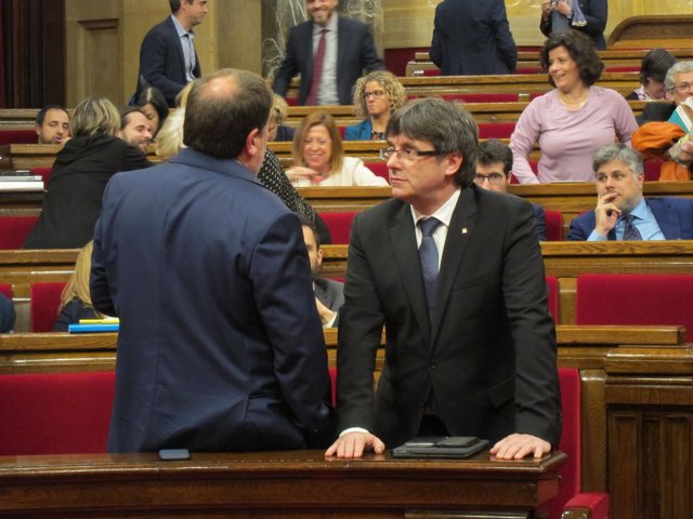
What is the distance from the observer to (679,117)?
1209 cm

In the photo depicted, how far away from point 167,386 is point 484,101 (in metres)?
11.4

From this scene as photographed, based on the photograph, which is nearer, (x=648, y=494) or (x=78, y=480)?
(x=78, y=480)

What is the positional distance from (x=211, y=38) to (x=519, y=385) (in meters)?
15.1

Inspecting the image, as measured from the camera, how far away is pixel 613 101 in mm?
11711

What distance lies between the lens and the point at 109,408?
253 inches

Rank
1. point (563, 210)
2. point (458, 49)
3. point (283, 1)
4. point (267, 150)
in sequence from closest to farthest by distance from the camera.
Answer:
1. point (267, 150)
2. point (563, 210)
3. point (458, 49)
4. point (283, 1)

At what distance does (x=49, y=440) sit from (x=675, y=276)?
6.96 ft

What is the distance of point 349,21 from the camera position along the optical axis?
596 inches

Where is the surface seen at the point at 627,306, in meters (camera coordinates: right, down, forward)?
(0.77, 0.13, 7.68)

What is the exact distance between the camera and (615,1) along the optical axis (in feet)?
79.3

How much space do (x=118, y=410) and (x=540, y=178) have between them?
6.97m

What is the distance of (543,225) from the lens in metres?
9.80

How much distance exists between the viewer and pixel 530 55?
21.1 meters

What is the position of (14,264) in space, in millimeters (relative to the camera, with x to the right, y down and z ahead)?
(-1098, 16, 9219)

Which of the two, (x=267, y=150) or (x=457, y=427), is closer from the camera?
(x=457, y=427)

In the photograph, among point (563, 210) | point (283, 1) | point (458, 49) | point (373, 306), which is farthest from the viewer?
point (283, 1)

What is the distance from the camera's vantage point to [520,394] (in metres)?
5.07

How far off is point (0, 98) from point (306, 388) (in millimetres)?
14989

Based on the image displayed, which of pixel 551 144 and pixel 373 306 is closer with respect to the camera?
pixel 373 306

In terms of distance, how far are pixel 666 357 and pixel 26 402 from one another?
1.49 m

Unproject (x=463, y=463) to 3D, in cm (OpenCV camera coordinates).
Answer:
(18, 32, 437)

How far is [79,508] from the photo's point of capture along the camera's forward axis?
4547 mm
